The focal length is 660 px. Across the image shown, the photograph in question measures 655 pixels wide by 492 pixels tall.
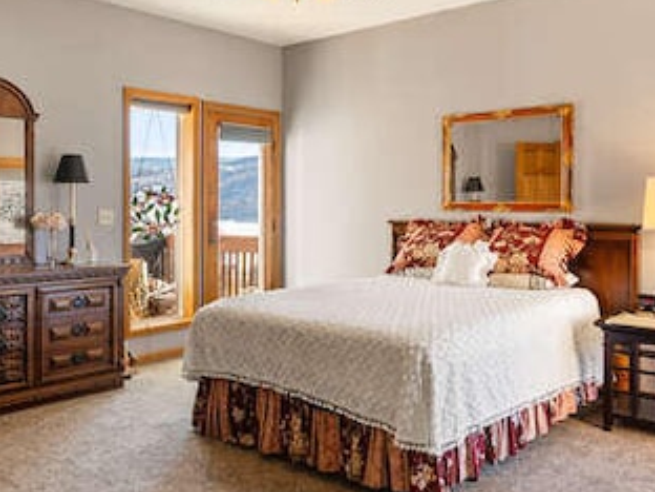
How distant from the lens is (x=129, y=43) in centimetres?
529

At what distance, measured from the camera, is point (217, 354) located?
3653 millimetres

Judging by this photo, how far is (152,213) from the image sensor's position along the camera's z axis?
5780mm

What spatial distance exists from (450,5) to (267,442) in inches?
140

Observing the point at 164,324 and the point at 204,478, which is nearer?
the point at 204,478

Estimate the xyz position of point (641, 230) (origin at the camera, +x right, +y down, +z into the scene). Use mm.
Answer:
(2058, -104, 4220)

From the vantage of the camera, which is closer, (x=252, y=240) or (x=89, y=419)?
(x=89, y=419)

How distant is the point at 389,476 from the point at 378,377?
443 mm

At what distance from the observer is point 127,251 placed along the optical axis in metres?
5.31

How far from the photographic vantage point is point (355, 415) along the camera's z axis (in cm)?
299

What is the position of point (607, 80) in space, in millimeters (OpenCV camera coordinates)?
(1907, -1120, 4348)

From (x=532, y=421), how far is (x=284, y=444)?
4.26ft

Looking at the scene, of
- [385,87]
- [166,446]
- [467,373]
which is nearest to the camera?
[467,373]

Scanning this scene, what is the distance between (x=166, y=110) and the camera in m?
5.64

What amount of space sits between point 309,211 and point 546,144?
2.47 metres

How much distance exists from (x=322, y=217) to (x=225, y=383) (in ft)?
9.25

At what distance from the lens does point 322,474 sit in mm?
3244

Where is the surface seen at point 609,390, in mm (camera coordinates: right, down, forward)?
(1633, 827, 3767)

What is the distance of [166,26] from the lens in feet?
18.1

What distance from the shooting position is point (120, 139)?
5242 mm

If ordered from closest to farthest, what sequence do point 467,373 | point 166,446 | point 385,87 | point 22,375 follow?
point 467,373 → point 166,446 → point 22,375 → point 385,87

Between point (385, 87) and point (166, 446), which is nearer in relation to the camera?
point (166, 446)

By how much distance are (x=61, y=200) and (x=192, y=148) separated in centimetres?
125
